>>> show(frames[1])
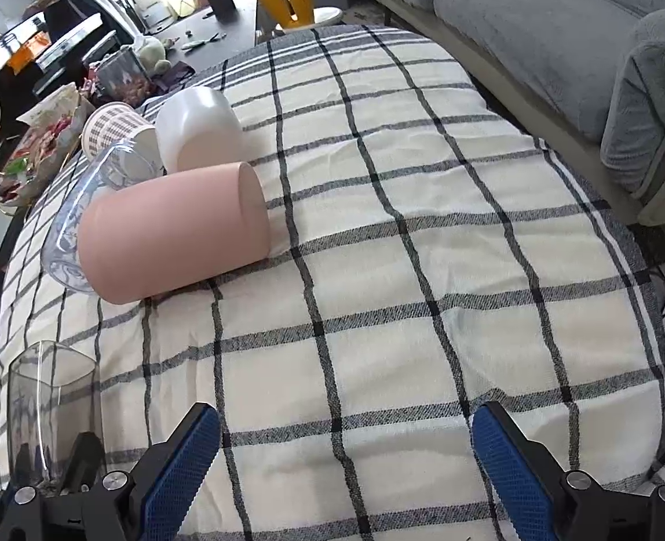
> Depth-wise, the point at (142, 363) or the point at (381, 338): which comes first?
point at (381, 338)
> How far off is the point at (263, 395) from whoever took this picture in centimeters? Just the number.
17.1
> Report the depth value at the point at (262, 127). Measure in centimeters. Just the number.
29.5
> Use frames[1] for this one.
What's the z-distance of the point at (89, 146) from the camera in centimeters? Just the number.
29.3
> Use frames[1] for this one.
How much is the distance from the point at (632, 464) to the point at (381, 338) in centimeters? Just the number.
14.6
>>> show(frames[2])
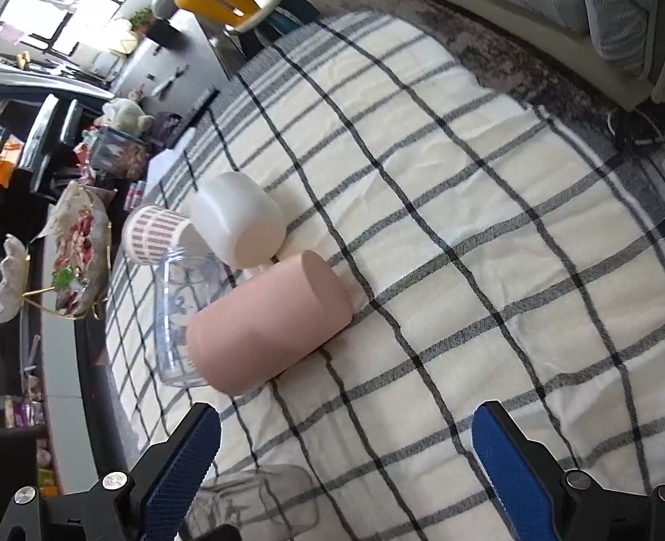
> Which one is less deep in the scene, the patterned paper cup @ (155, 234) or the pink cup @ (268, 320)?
pink cup
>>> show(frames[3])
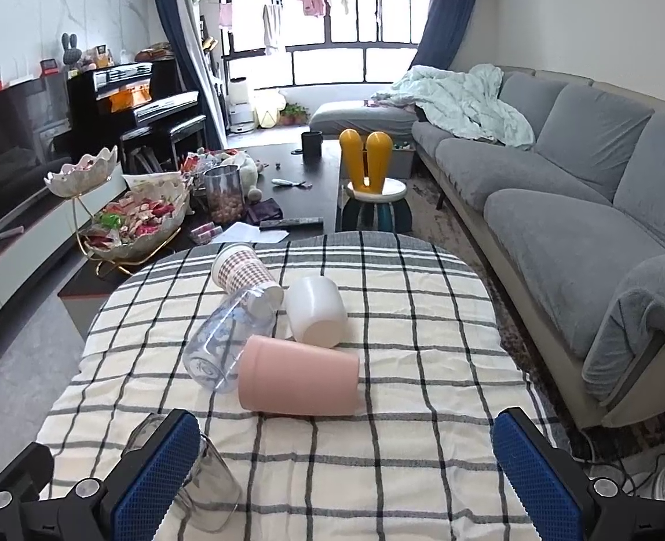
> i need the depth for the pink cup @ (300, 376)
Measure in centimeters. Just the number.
30.4
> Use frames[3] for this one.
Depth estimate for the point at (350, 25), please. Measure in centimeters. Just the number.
393.3
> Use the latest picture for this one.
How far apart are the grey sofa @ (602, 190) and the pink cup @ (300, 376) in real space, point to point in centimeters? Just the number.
154.4
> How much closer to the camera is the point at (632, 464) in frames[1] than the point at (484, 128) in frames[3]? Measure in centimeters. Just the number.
169.7
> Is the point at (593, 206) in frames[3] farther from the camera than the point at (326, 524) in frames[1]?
Yes
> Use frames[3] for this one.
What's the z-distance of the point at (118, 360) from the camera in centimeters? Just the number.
39.8
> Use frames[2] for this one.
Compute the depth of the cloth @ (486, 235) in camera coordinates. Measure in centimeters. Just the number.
21.4
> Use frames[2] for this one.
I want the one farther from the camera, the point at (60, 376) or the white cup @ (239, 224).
point at (60, 376)
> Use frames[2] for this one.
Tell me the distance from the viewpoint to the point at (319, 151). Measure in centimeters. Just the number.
31.1
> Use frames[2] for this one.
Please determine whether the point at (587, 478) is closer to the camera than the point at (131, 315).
Yes
